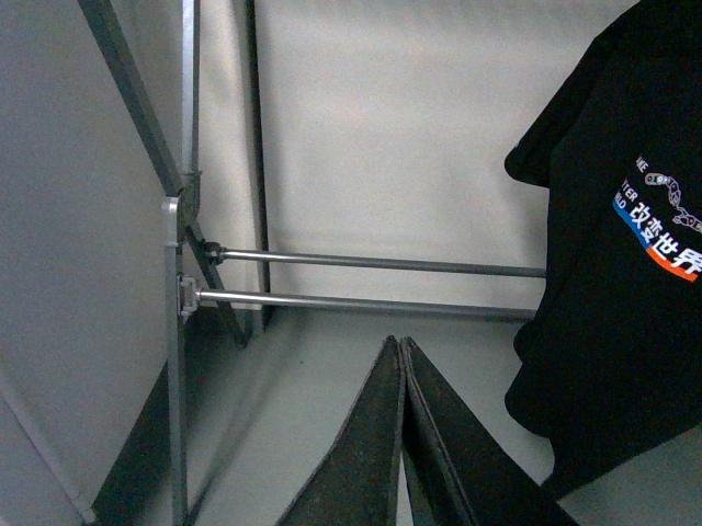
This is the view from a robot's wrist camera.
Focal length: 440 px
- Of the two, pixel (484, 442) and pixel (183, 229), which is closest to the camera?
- Pixel (484, 442).
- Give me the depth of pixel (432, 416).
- About 7.4 centimeters.
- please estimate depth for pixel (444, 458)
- About 6.7 centimeters.
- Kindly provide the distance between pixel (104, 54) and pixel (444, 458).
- About 68.3 centimeters.
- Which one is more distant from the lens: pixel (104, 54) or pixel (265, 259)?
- Pixel (265, 259).
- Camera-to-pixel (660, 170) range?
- About 55.9 centimeters.
